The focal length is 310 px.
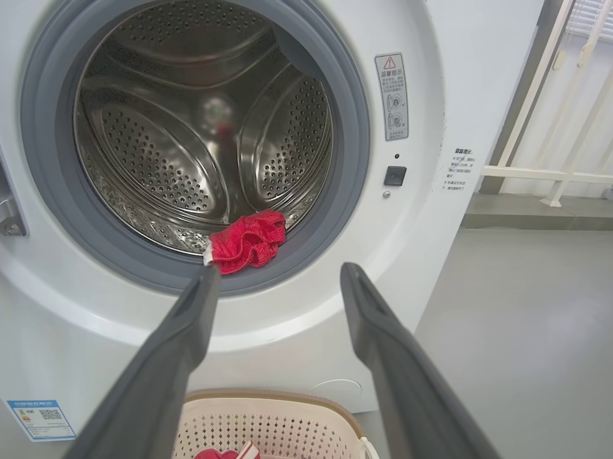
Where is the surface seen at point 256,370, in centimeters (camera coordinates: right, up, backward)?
(-6.9, -19.6, -42.7)

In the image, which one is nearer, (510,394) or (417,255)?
(417,255)

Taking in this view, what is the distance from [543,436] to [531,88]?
1209 millimetres

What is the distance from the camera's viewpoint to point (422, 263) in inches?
15.48

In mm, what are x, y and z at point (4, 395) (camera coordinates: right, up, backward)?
(-396, -220, -360)

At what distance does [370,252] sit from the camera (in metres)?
0.39

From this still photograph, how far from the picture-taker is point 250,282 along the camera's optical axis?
375mm

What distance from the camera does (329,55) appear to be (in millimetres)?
263

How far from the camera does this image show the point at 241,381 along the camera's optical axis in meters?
0.43

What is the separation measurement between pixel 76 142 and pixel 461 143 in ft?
1.27

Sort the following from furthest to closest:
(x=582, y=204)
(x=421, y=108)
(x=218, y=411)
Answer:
(x=582, y=204) > (x=218, y=411) > (x=421, y=108)

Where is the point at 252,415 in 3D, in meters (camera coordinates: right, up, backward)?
(-0.077, -0.268, -0.443)

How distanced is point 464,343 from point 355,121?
2.185ft

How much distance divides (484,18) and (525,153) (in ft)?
4.54

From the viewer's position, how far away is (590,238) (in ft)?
4.29

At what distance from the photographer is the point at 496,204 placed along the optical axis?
1.40 m

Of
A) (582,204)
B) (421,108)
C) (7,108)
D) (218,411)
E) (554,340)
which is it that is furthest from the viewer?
(582,204)

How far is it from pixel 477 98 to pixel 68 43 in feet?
1.17

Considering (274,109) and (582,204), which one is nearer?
(274,109)

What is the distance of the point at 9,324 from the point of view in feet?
1.00

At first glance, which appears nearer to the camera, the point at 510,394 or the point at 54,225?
the point at 54,225

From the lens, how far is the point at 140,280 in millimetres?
337

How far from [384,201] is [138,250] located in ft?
0.96
